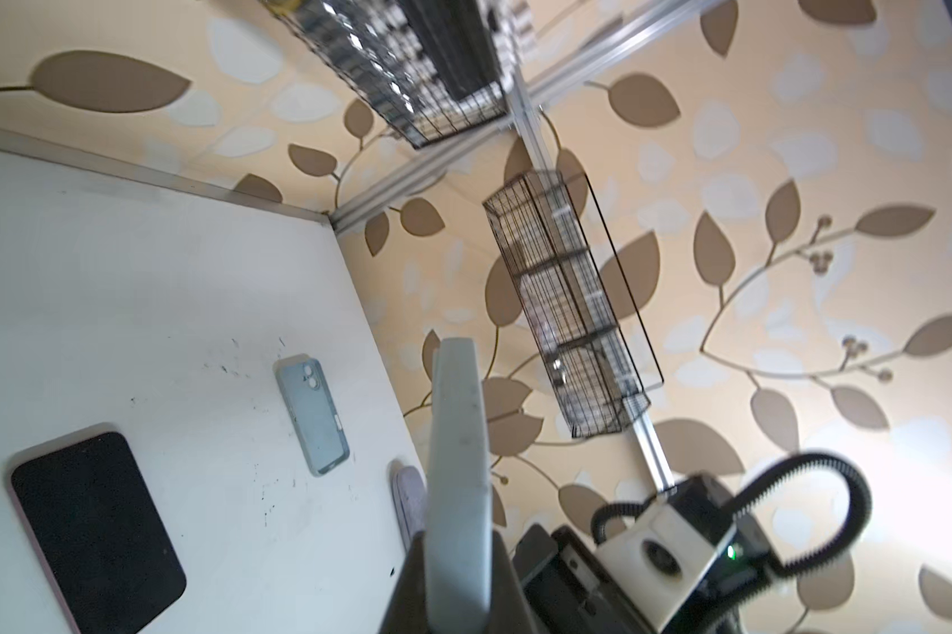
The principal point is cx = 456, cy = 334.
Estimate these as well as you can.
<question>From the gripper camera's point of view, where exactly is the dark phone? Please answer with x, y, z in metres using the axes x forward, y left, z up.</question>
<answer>(0.293, 0.294, -0.110)</answer>
